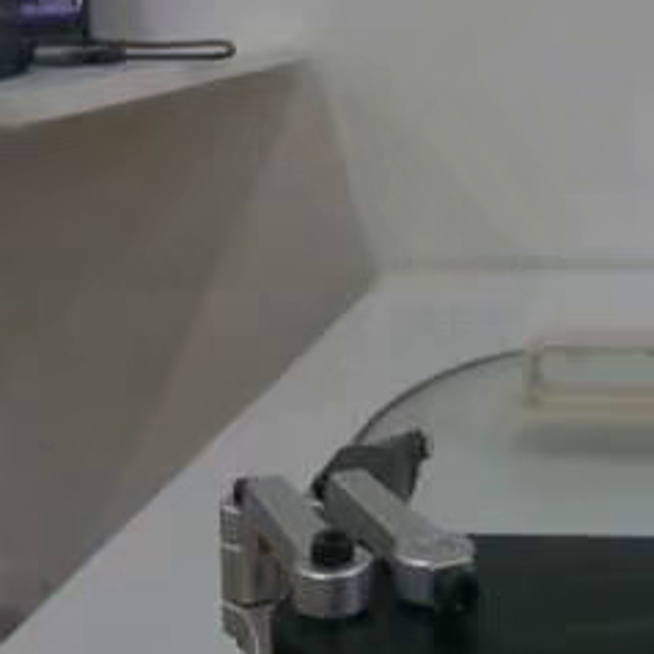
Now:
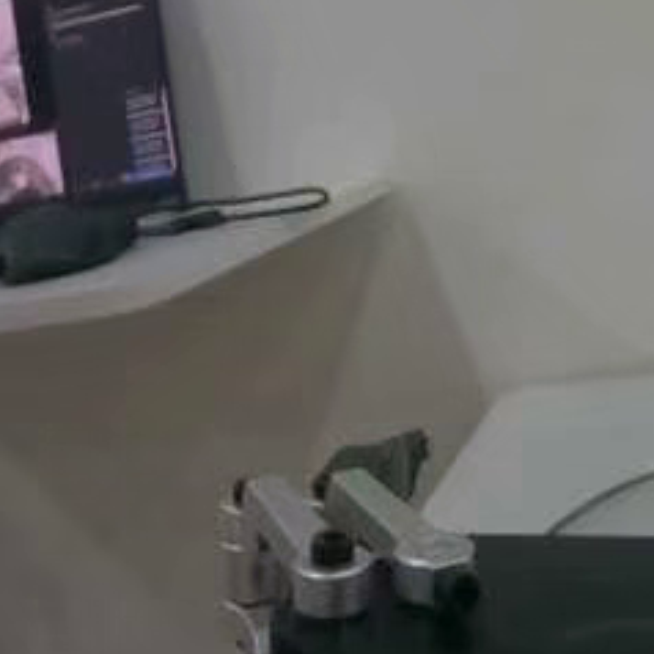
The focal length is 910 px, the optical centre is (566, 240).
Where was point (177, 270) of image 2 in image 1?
[70, 94]
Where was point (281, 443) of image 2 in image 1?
[165, 299]
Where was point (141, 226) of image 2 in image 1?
[38, 54]
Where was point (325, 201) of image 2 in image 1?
[231, 54]
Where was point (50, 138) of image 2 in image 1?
out of view
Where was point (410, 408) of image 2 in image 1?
[297, 277]
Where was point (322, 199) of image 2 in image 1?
[229, 51]
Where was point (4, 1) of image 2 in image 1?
out of view
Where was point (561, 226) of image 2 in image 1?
[466, 116]
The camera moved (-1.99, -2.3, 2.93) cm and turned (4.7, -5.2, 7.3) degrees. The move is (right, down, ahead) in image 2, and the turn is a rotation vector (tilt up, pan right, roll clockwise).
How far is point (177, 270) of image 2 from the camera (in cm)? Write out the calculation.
In image 1: (70, 94)
Lens distortion: small
With the camera's turn undone = (70, 94) rotated by (-4.7, 5.2, -7.3) degrees = (166, 230)
Parallax in y = 230 - 270 = -40 px
Pixels from centre = 230 - 240 = -10 px
Depth = (focal length * move down - pixels from centre * move ahead) / parallax = (910 * (-2.3) - (-10) * 2.93) / (-40) = (-2093 - (-29.3)) / (-40) = -2063.7 / (-40) = 51.6 cm
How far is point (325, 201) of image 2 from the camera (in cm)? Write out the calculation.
In image 1: (231, 54)
Lens distortion: small
With the camera's turn undone = (231, 54) rotated by (-4.7, 5.2, -7.3) degrees = (310, 172)
Parallax in y = 172 - 201 = -29 px
Pixels from centre = 172 - 240 = -68 px
Depth = (focal length * move down - pixels from centre * move ahead) / parallax = (910 * (-2.3) - (-68) * 2.93) / (-29) = (-2093 - (-199.24)) / (-29) = -1893.76 / (-29) = 65.3 cm
